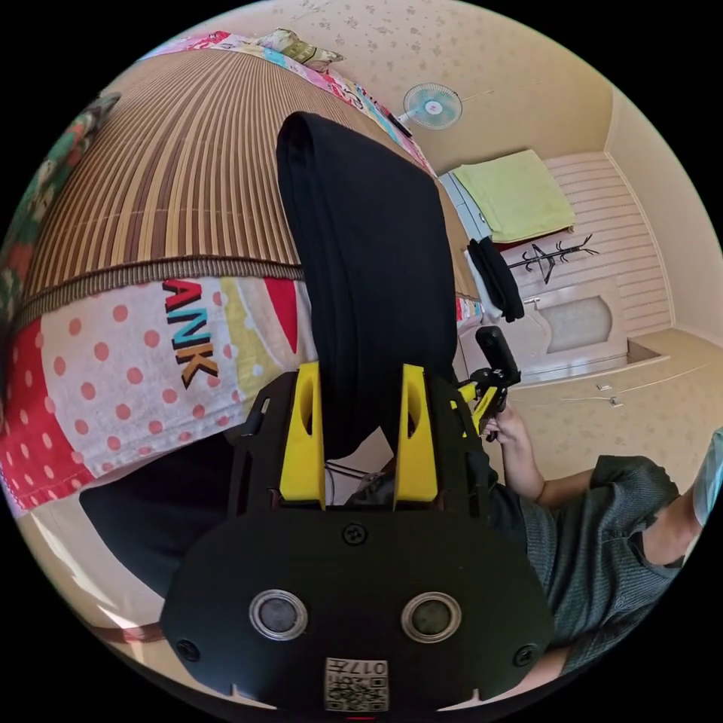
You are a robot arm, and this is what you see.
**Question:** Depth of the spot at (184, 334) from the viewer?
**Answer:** 0.10 m

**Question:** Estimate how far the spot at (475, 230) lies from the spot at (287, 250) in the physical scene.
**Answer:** 2.42 m

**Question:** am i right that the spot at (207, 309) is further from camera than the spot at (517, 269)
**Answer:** nope

